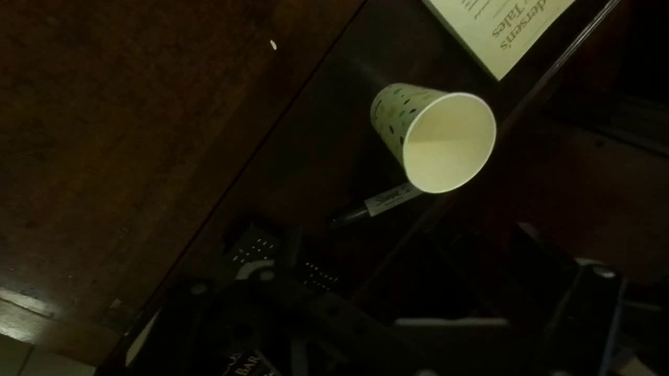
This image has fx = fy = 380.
Along the camera's viewing axis, the point at (129, 78) is 0.35 m out.
Along the camera's viewing axis, the marker at (373, 206) is 0.44 m out.
Along the camera's viewing axis, the point at (21, 39) is 0.32 m out.
Along the camera's viewing axis, the point at (269, 131) is 0.39 m out.
Along the camera's viewing axis, the point at (577, 188) is 0.39 m out.
Along the camera's viewing axis, the point at (245, 144) is 0.39 m out.
From the lens, the point at (409, 235) is about 0.49 m away.
A string stretched from the marker at (373, 206) to the point at (409, 235) would measure 0.08 m.
